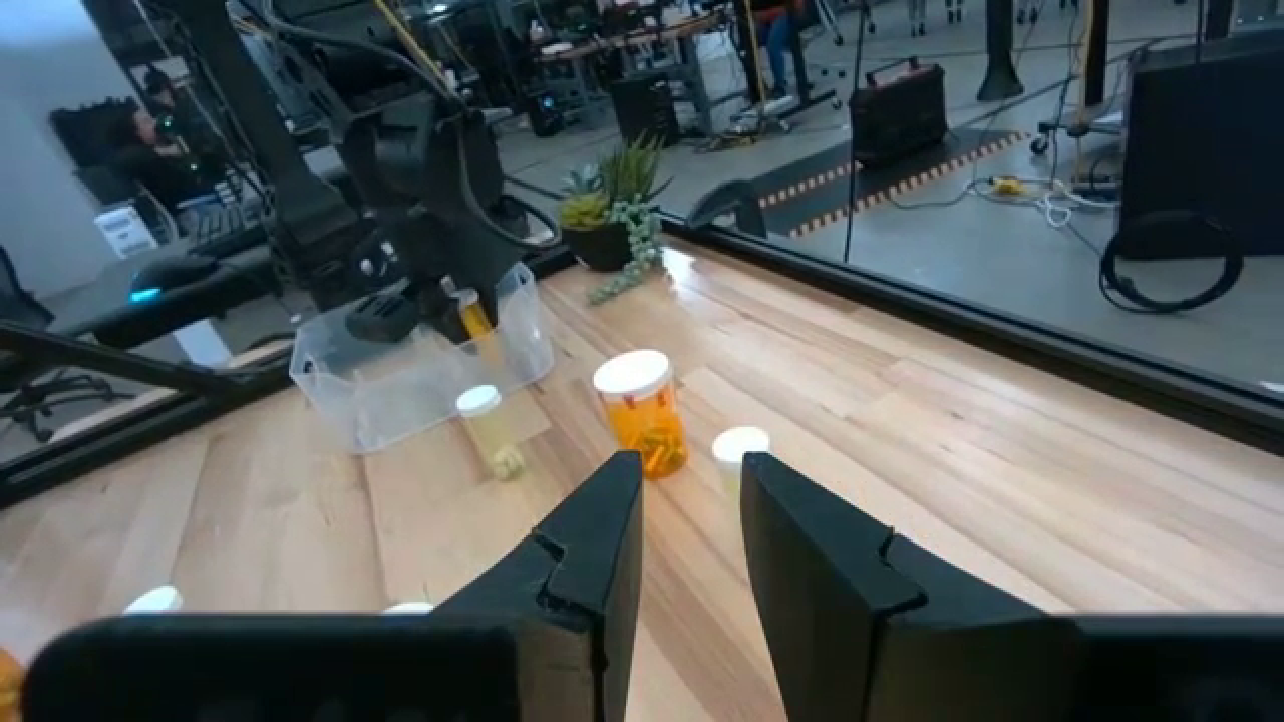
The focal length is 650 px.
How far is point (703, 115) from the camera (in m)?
4.315
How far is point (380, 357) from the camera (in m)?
0.539
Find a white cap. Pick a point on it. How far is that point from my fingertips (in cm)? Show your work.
Where the fingertips would meet: pixel (702, 477), depth ≈ 10.9 cm
White cap: pixel (634, 374), depth ≈ 37.8 cm
Forward = object depth - fingertip depth = 37.8 - 10.9 = 26.9 cm
Right of the fingertips ≈ -1.3 cm
Down from the fingertips ≈ -1.4 cm
Straight-line distance = sqrt(forward^2 + right^2 + down^2) = sqrt(26.9^2 + (-1.3)^2 + (-1.4)^2) = 27.0 cm
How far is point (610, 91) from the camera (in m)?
4.404
